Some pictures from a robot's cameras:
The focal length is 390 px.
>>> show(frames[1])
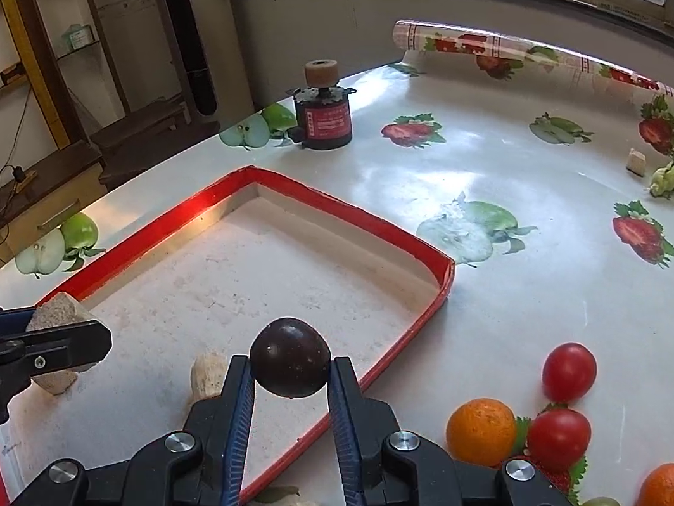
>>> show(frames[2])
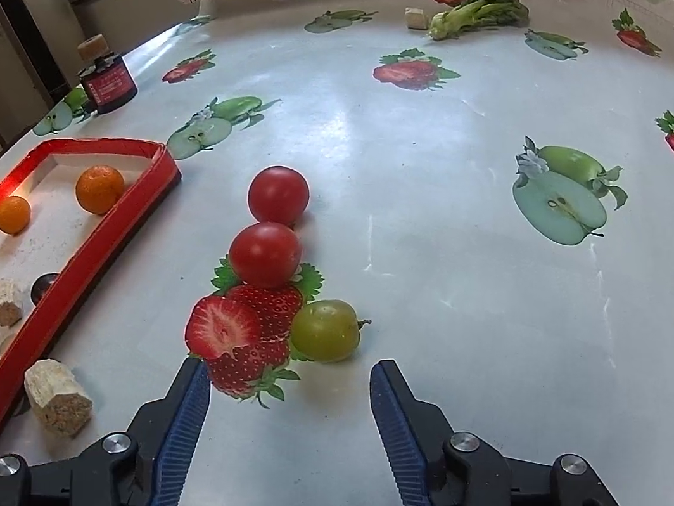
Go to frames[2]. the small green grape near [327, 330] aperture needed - 1.1 inches
